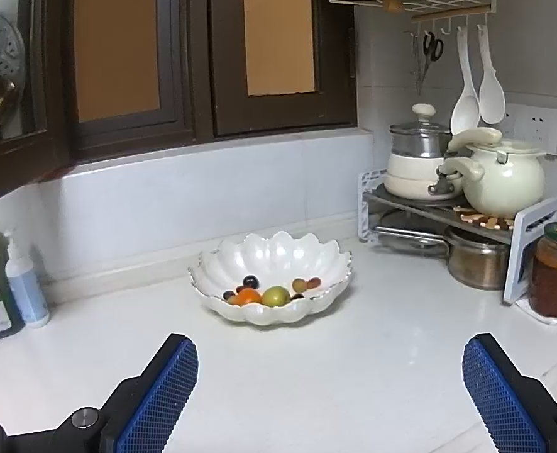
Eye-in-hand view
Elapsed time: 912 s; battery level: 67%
Hey, which is nearer the camera, point (68, 414) or the pot rack at (457, 199)? Point (68, 414)
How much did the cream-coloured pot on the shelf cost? The photo gives no way to tell what the pot cost.
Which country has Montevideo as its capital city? Montevideo is the capital of Uruguay.
Is it point (532, 82) or point (170, 58) that's farther from the camera? Point (170, 58)
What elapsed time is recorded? The recorded elapsed time is 912 s.
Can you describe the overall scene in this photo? It shows a white kitchen counter beneath dark-framed windows, with a scalloped bowl holding small fruits in the middle. Pots sit on and under a small shelf on the right, with utensils hanging above it. Two blue-padded gripper fingers reach in from the bottom of the view.
Depth estimate for point (244, 277), please. Approximately 75.3 cm
Which has the lower depth value, point (97, 237) or point (131, 343)? Point (131, 343)
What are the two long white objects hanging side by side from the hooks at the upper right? They are white kitchen utensils that look like a spoon or ladle and a similar serving tool.
